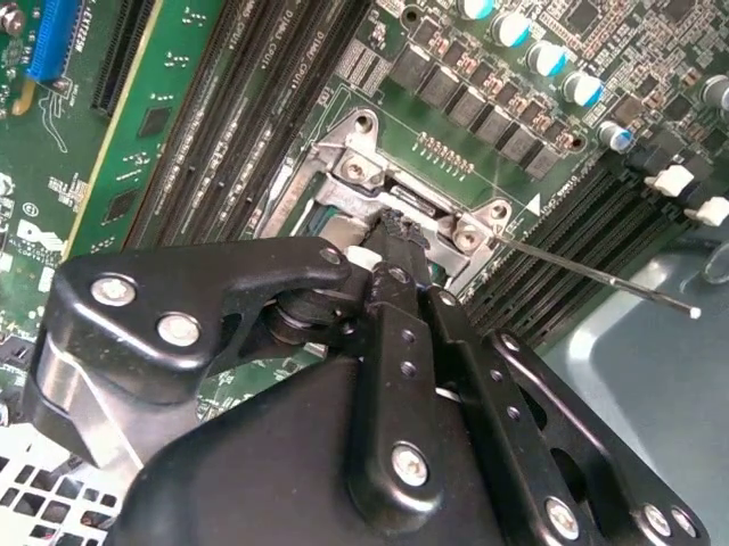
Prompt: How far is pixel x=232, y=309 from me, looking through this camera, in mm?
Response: Approx. 87 mm

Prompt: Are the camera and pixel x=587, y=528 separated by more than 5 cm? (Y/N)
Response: Y

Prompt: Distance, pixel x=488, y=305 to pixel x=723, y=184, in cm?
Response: Approx. 9 cm

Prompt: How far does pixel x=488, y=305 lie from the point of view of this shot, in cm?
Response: Approx. 18 cm

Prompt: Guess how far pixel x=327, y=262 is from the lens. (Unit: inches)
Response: Approx. 4 in

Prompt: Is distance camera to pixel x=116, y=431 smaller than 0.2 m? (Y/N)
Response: Y

